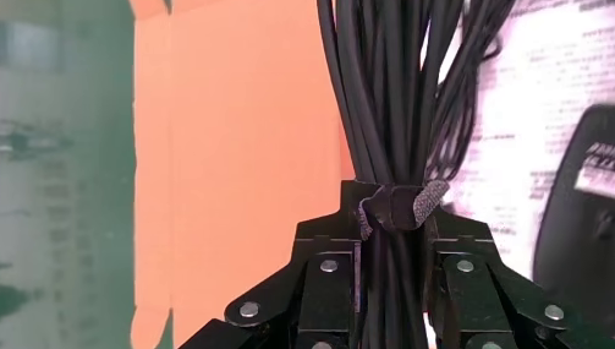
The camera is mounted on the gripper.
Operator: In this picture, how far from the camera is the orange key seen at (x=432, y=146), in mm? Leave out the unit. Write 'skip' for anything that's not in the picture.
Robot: skip
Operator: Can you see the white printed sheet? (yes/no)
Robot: Yes
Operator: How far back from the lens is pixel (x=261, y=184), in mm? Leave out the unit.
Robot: 359
